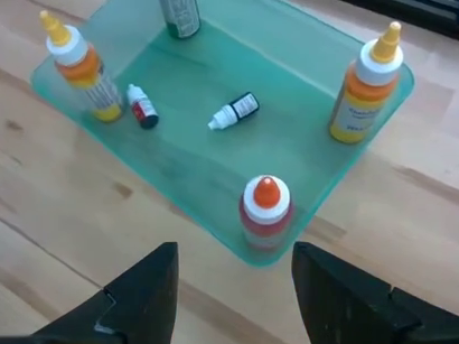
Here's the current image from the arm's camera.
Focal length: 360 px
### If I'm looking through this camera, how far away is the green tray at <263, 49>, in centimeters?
Roughly 36.1 cm

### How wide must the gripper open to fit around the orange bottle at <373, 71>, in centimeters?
Roughly 3.3 cm

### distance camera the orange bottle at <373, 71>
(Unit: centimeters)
Roughly 23.2 cm

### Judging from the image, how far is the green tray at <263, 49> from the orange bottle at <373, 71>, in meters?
Roughly 0.154 m

